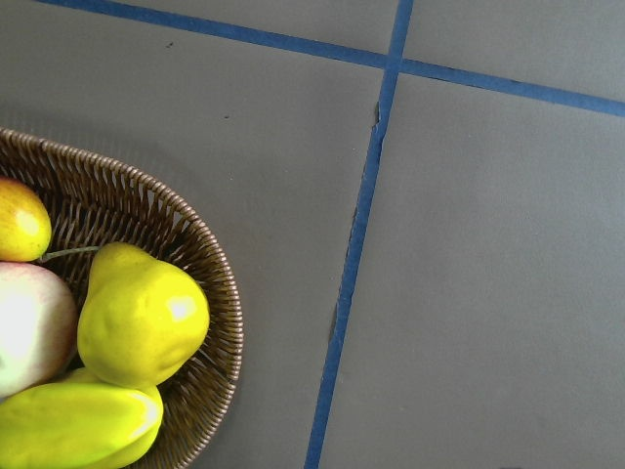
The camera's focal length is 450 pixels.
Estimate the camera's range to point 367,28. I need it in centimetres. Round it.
It's roughly 32 cm from the lens.
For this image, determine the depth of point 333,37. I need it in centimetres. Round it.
Close to 32 cm.
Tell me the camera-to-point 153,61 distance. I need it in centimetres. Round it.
Depth: 32 cm.
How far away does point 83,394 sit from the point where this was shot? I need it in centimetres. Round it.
26 cm.
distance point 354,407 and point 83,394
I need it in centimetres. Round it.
Approximately 18 cm.
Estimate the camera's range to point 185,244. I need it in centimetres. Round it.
Maybe 30 cm.
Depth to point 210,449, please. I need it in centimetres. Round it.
Roughly 33 cm.
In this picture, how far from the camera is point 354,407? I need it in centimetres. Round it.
Estimated at 33 cm.
